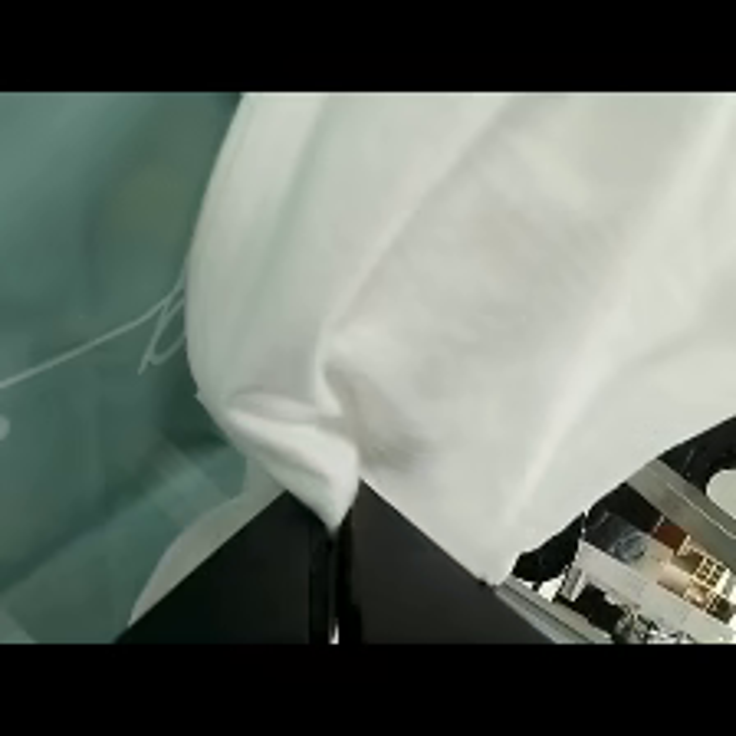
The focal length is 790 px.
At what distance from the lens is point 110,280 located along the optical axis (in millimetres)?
174

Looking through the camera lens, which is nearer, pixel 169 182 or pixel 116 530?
pixel 169 182

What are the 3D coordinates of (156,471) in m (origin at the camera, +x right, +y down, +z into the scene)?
(-0.052, 0.025, 0.219)

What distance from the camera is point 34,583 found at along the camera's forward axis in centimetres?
20.1

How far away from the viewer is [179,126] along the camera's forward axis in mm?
168

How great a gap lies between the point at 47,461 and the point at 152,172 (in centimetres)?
7.1

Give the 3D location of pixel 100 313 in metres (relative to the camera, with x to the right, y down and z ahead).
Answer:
(-0.054, -0.015, 0.176)

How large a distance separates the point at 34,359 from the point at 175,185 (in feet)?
0.160

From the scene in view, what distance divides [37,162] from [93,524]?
100 mm

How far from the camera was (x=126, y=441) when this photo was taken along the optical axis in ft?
0.668

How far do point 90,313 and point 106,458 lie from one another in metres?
0.044

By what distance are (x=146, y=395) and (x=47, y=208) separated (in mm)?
61

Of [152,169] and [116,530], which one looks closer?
[152,169]

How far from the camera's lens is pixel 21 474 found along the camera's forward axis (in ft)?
0.589

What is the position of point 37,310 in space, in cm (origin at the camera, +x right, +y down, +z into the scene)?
(-6.3, -1.4, 16.2)

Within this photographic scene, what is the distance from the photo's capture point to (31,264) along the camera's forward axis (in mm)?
156

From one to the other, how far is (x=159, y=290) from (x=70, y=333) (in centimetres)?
2.4

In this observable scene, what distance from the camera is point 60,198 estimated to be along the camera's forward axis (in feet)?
0.507

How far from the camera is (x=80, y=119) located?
0.149 m

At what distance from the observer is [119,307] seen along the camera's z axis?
0.589 feet
